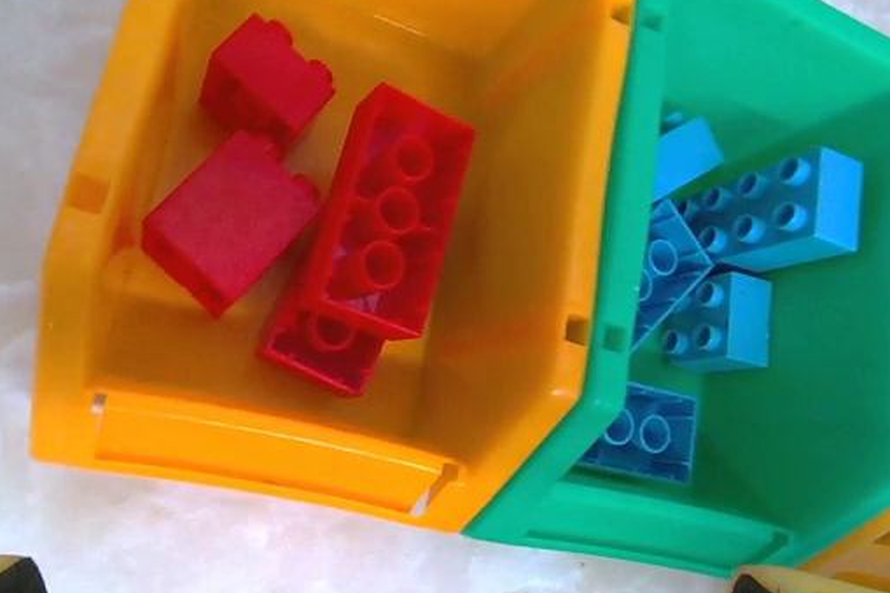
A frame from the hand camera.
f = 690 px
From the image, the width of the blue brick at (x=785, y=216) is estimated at 35 millimeters.
